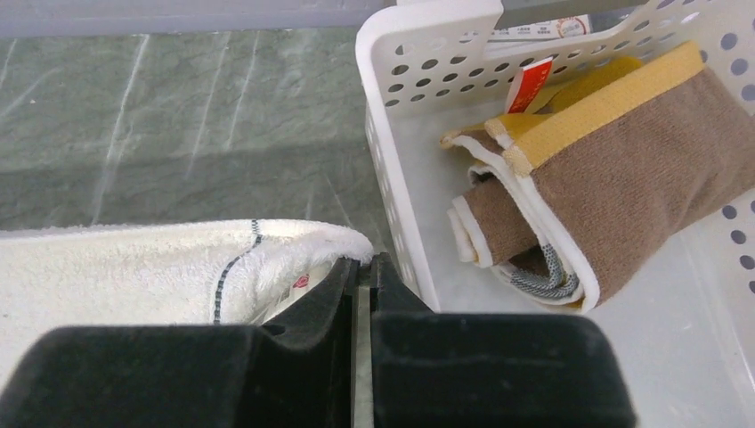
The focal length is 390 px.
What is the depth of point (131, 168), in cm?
21.0
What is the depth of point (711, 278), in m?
0.235
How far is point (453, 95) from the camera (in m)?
0.221
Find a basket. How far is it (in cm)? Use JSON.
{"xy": [677, 320], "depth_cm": 23.0}
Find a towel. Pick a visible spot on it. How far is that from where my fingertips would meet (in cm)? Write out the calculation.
Where the fingertips would meet: pixel (369, 260), depth ≈ 14.9 cm
Towel: pixel (636, 160), depth ≈ 16.7 cm
Ahead = object depth − fingertip depth = 16.7 − 14.9 = 1.8 cm
Right of the fingertips ≈ 11.5 cm
Down from the fingertips ≈ -4.1 cm
Distance = √(ahead² + right² + down²) = √(1.8² + 11.5² + (-4.1)²) = 12.3 cm
